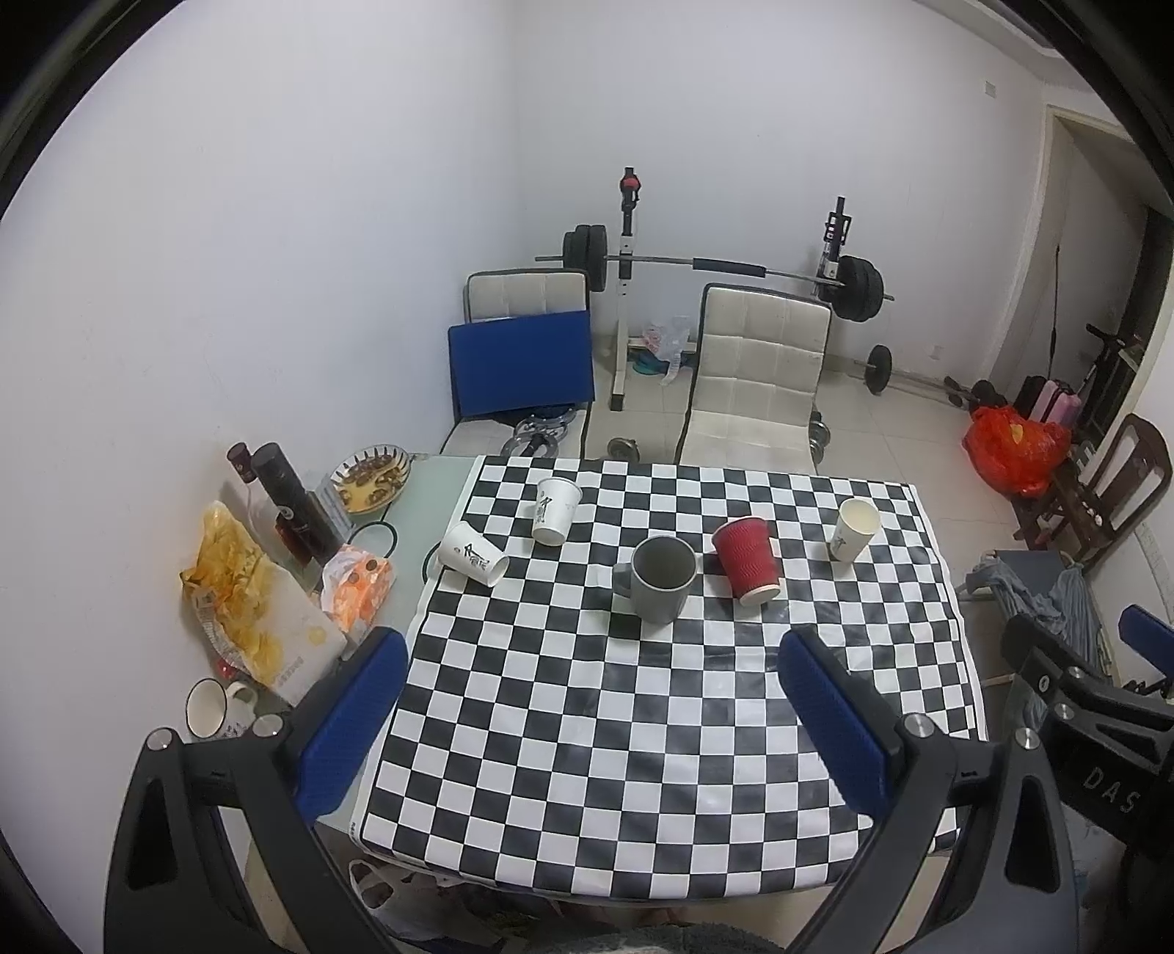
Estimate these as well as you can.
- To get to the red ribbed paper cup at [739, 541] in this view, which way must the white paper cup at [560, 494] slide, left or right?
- Right
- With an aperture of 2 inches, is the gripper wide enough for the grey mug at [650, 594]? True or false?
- False
